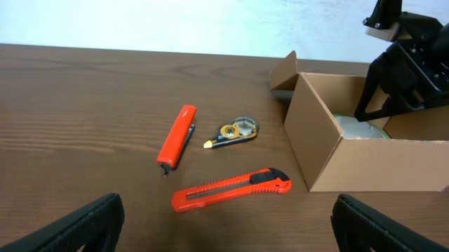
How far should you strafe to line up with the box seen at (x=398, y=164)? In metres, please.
It's 0.194 metres to the right.
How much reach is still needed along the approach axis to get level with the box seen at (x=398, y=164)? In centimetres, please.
14.0 centimetres along the approach axis.
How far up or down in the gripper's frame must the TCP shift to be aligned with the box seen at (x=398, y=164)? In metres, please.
It's 0.078 metres down in the gripper's frame.
